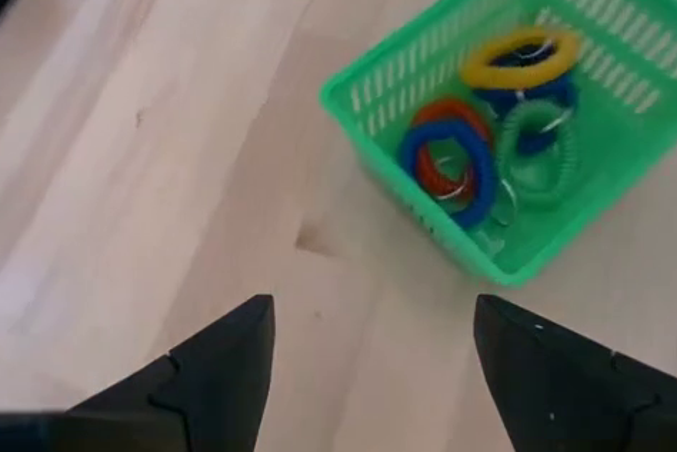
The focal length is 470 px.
the green basket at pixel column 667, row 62 vertical misalignment, end effector frame ... up: 5.6 cm
fingertip approach distance the green basket ... 12.9 cm
L/R of the green basket w.r.t. gripper ... right
